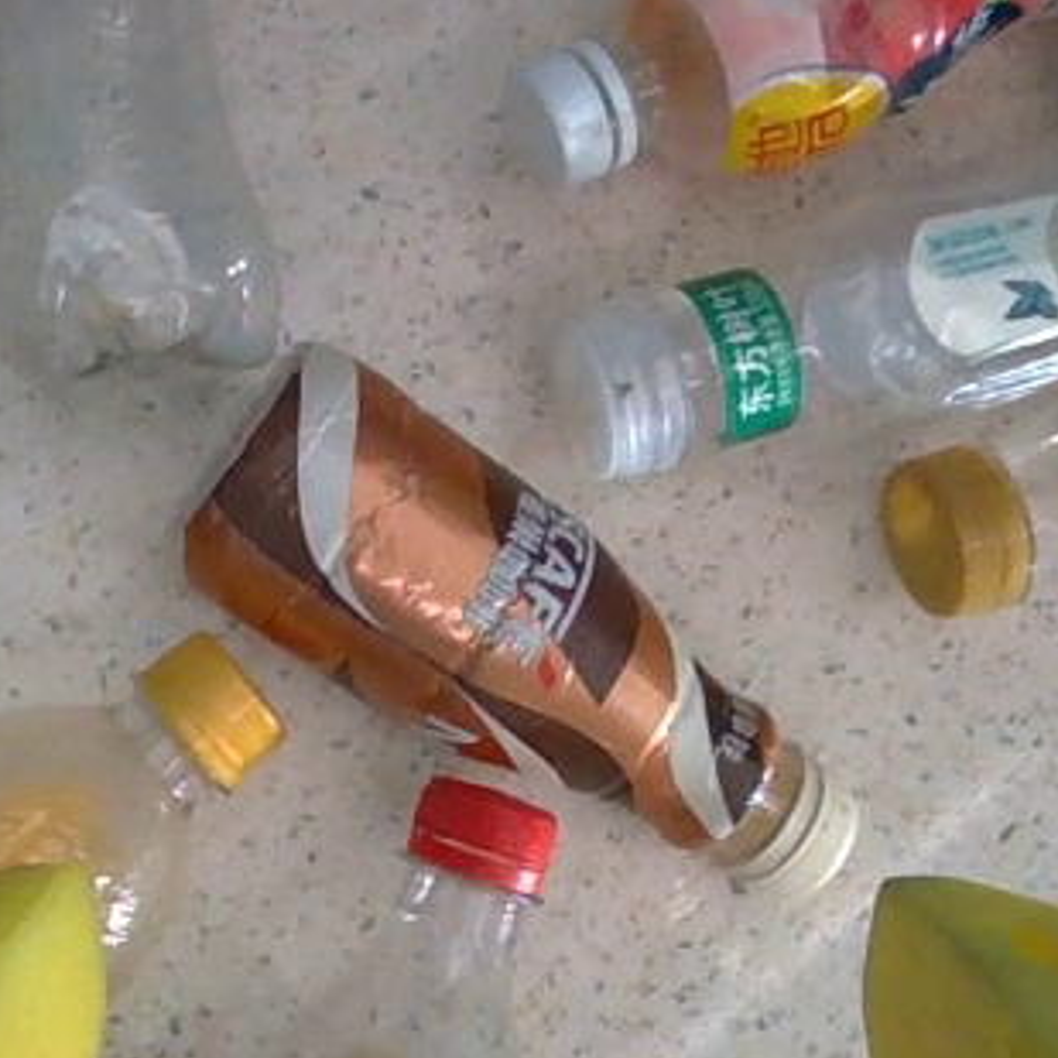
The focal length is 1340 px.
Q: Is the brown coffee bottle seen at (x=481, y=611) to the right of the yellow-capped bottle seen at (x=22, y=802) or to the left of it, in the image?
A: right
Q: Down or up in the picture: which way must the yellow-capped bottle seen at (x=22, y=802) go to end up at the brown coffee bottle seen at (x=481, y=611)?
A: up
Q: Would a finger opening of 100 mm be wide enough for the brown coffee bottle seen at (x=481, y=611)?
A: yes
